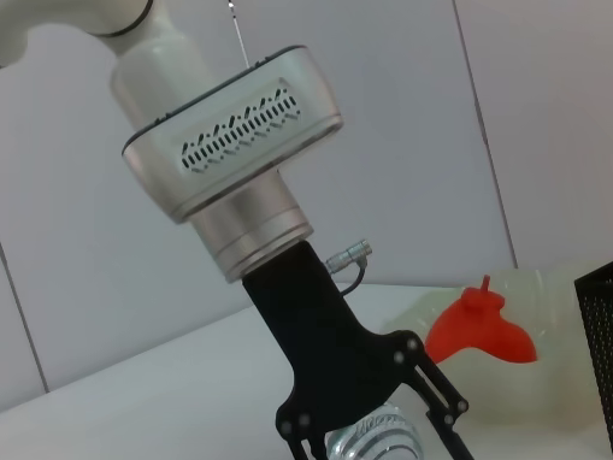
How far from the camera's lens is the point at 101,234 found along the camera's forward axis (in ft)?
3.165

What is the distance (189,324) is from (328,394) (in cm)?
68.3

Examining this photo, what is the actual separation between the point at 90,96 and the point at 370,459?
695 millimetres

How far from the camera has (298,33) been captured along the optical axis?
0.965m

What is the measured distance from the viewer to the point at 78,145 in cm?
94.5

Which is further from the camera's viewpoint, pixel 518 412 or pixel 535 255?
pixel 535 255

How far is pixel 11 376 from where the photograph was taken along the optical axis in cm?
90.9

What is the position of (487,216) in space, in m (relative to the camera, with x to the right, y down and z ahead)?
(0.203, -0.016, 0.815)

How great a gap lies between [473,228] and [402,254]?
13.3 centimetres

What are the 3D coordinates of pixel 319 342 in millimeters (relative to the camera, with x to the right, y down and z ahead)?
(7, 57, 371)

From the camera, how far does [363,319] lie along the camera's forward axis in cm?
85.2

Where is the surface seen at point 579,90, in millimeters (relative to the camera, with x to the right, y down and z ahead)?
(255, -130, 677)

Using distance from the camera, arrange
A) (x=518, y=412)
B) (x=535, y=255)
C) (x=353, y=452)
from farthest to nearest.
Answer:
(x=535, y=255) > (x=518, y=412) > (x=353, y=452)

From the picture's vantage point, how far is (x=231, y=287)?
1.064 meters

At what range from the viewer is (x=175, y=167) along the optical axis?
34.4cm

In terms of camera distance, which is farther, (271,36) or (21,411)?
(271,36)

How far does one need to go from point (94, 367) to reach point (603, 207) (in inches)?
25.61

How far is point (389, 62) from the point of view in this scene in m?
0.855

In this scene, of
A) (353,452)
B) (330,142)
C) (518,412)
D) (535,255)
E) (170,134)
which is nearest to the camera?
(170,134)

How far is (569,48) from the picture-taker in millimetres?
672

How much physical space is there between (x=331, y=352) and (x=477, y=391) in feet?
0.573

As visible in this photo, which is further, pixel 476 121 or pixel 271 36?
pixel 271 36

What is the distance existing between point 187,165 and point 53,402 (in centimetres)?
61.2
